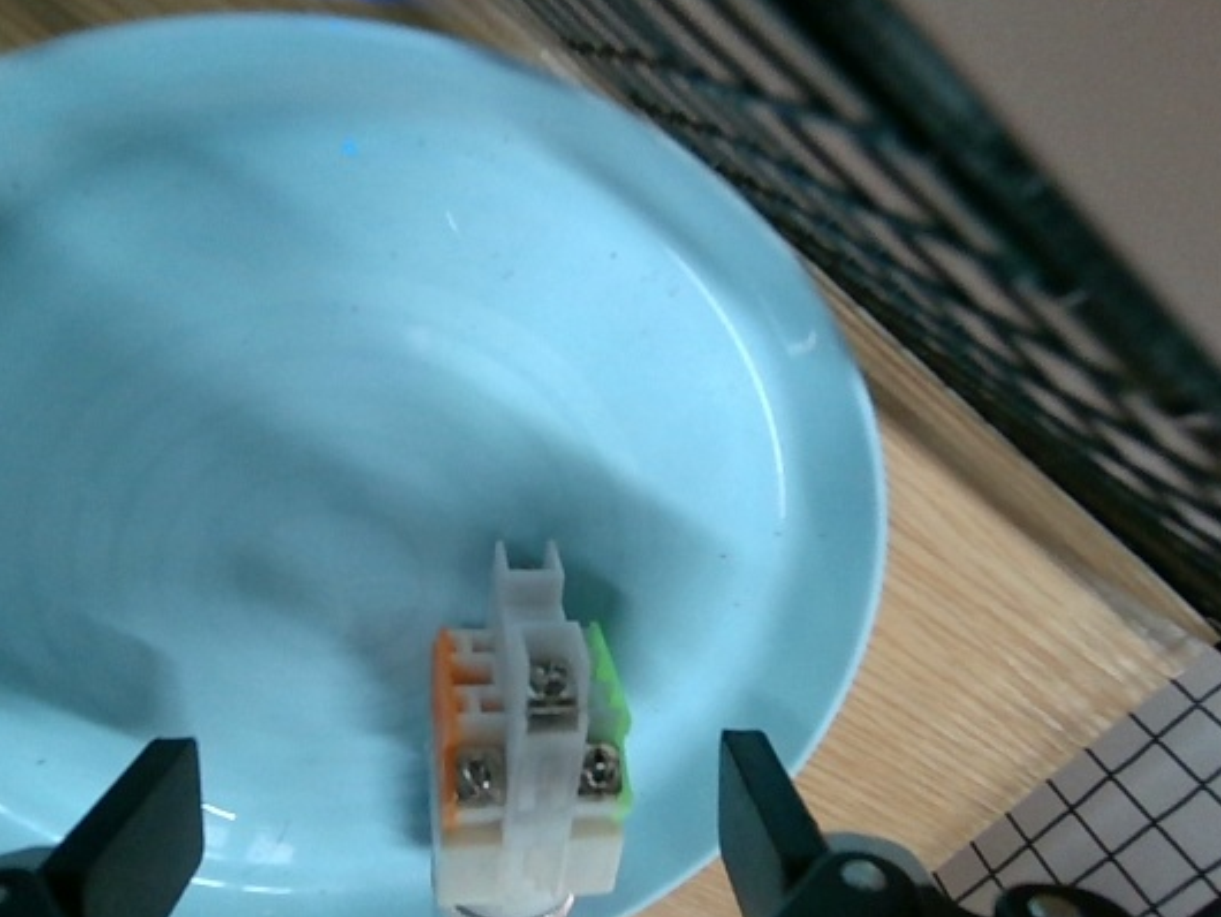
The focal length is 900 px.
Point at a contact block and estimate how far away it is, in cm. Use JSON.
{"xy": [519, 743], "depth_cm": 13.6}
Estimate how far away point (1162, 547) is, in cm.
16.6
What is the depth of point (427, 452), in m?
0.146
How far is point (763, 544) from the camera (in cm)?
16.0
